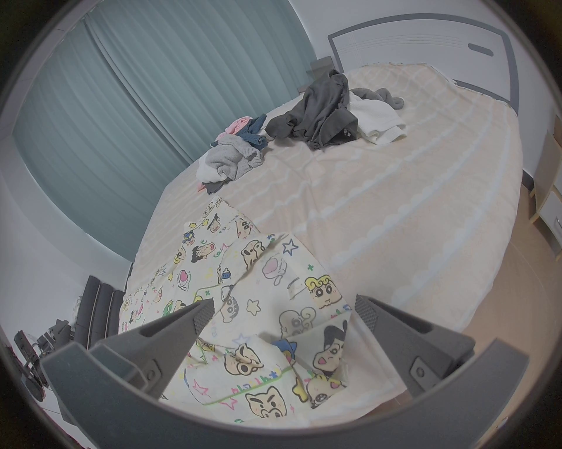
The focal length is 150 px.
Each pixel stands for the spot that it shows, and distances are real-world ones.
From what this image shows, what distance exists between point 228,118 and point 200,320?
1.63 metres

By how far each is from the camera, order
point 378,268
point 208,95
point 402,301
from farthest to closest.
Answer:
point 208,95 > point 378,268 > point 402,301

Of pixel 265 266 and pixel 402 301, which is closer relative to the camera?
pixel 402 301

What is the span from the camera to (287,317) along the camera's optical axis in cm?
16.2

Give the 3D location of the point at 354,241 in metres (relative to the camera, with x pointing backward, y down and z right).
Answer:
(-0.183, 0.022, 0.094)

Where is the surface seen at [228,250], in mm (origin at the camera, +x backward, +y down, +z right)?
(-258, 46, -93)

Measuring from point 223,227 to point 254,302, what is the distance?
0.19 metres

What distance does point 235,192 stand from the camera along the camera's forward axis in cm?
40.7

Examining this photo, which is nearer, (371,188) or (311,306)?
(311,306)

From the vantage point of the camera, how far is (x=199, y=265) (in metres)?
0.29

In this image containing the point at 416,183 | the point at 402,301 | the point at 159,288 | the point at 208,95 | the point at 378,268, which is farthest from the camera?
the point at 208,95

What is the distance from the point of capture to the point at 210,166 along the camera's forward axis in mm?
435

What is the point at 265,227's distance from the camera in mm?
270

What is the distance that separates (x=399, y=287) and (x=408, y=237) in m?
0.06

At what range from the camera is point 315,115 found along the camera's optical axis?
11.58 inches

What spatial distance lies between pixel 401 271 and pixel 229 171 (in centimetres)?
48.7

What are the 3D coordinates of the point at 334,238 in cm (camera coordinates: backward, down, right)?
(-19.8, 1.9, 7.2)

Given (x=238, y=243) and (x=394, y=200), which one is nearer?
(x=394, y=200)

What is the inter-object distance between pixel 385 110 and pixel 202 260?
0.52m

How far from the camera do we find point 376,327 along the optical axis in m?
0.07

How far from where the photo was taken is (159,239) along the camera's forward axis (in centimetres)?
49.5

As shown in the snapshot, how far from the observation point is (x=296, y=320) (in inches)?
6.15
